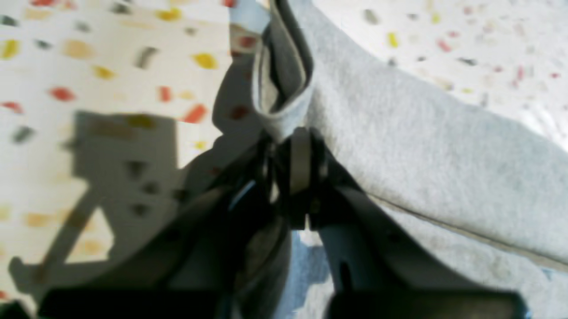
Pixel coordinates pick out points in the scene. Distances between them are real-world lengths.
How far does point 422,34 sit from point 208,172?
0.187 metres

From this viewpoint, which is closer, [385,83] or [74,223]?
[74,223]

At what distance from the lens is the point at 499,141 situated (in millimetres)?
174

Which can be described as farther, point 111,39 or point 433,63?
point 433,63

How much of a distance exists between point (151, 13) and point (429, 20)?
0.651 feet

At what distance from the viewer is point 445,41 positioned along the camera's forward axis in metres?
0.189

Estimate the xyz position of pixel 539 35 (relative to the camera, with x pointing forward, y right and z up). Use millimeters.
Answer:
(226, 242, 122)

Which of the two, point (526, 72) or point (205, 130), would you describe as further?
point (526, 72)

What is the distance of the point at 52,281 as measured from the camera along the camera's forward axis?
0.350 feet

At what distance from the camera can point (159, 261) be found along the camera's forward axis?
56 millimetres

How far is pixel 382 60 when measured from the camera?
16.8 cm

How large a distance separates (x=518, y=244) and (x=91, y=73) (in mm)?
284

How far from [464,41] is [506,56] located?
0.152ft

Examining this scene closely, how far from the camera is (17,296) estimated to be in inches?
4.04

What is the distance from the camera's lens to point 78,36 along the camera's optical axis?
0.126m

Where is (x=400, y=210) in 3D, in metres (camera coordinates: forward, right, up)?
(0.145, 0.067, -0.029)

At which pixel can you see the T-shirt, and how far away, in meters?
(421, 142), 0.156 meters

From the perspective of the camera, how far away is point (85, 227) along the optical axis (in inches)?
4.44
